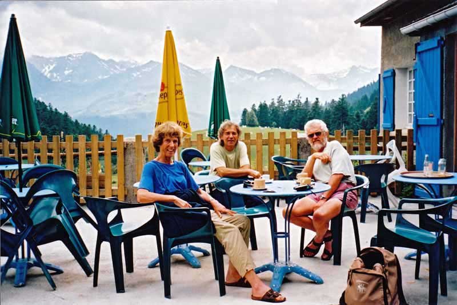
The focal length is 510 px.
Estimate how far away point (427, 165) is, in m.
4.863
